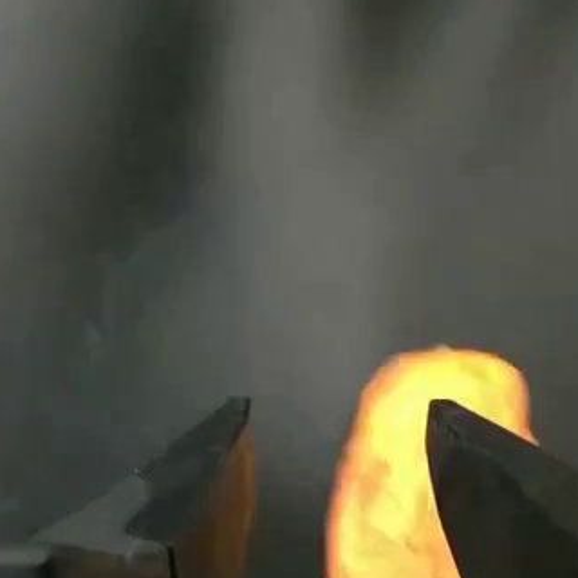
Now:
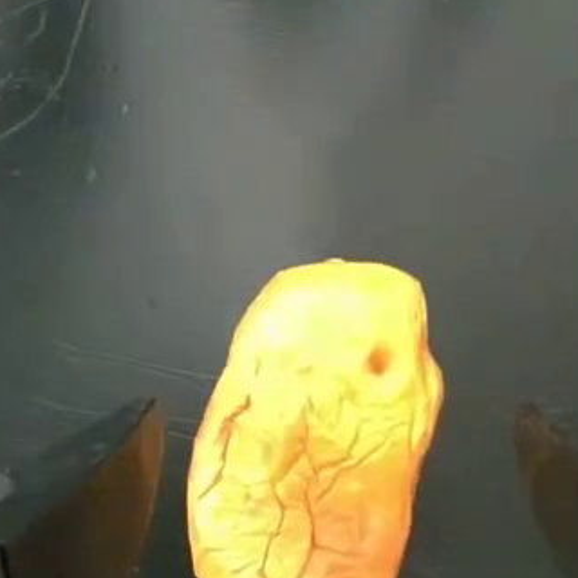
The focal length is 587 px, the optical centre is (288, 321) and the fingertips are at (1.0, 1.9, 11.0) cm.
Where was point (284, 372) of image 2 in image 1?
[409, 449]
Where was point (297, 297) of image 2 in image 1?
[415, 382]
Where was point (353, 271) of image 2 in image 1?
[460, 359]
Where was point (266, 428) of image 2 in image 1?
[398, 488]
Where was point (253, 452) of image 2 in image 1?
[389, 506]
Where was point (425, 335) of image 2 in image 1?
[528, 419]
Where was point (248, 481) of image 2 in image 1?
[383, 528]
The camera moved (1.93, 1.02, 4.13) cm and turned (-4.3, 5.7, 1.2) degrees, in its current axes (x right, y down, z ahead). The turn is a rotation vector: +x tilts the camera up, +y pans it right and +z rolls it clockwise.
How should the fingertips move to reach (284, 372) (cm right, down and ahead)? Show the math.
In image 1: (409, 449)
Lens distortion: small
Corrected for the turn = (409, 449) rotated by (4.3, -5.7, -1.2) degrees = (350, 400)
Parallax in x = 350 - 284 = 66 px
Pixels from centre = 350 - 288 = 62 px
Depth = (focal length * move right - pixels from centre * move ahead) / parallax = (587 * 1.93 - 62 * 4.13) / 66 = (1132.91 - 256.06) / 66 = 876.85 / 66 = 13.3 cm
Right of the camera = (x - centre x) * depth / focal length = (284 - 288) * 13.3 / 587 = -0.1 cm
Down from the camera = (y - centre y) * depth / focal length = (372 - 321) * 13.3 / 587 = 1.2 cm
Offset = (right, down, depth) - fingertips = (-0.1, 1.2, 13.3) - (1.0, 1.9, 11.0) = (-1.1, -0.7, 2.3) cm
Between the fingers? no
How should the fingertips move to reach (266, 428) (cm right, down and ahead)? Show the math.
In image 1: (398, 488)
Lens distortion: small
Corrected for the turn = (398, 488) rotated by (4.3, -5.7, -1.2) degrees = (340, 438)
Parallax in x = 340 - 266 = 74 px
Pixels from centre = 340 - 288 = 52 px
Depth = (focal length * move right - pixels from centre * move ahead) / parallax = (587 * 1.93 - 52 * 4.13) / 74 = (1132.91 - 214.76) / 74 = 918.15 / 74 = 12.4 cm
Right of the camera = (x - centre x) * depth / focal length = (266 - 288) * 12.4 / 587 = -0.5 cm
Down from the camera = (y - centre y) * depth / focal length = (428 - 321) * 12.4 / 587 = 2.3 cm
Offset = (right, down, depth) - fingertips = (-0.5, 2.3, 12.4) - (1.0, 1.9, 11.0) = (-1.5, 0.4, 1.4) cm
Between the fingers? maybe
